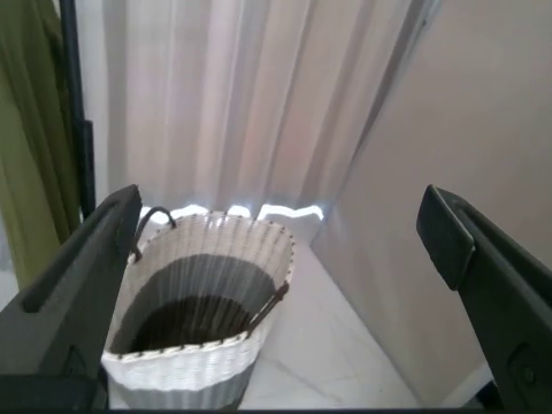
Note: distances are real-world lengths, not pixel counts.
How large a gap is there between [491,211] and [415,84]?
502 mm

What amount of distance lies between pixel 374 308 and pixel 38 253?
1172mm

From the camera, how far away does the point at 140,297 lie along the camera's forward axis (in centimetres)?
85.4

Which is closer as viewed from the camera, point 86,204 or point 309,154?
point 86,204

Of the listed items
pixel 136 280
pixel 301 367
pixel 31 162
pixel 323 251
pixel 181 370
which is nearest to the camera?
pixel 31 162

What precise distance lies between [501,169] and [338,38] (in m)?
0.724

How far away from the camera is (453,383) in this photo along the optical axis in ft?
3.524

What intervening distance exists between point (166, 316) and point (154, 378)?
1.265 ft

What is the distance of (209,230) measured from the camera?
94.8cm

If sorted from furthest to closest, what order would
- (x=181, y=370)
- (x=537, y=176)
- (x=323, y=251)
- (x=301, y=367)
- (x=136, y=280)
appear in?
(x=323, y=251)
(x=301, y=367)
(x=537, y=176)
(x=136, y=280)
(x=181, y=370)

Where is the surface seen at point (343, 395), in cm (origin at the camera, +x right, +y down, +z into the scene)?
(19.8, 55.9, 111.5)

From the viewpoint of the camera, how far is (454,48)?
1150mm

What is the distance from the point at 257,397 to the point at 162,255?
19.53 inches

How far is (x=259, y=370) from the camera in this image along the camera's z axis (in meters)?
1.097

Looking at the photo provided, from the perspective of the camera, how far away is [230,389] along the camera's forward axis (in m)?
0.773

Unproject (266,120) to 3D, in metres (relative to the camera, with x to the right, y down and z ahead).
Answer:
(-0.042, -0.341, 1.456)

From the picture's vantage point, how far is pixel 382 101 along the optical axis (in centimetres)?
157.2

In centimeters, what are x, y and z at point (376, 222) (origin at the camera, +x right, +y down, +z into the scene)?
(36.5, 5.6, 138.7)

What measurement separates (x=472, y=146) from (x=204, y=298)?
0.884 m

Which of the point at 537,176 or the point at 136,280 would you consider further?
the point at 537,176

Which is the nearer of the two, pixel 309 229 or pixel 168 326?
pixel 168 326

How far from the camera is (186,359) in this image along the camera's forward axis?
62.7cm

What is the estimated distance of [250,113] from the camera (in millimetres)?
1424
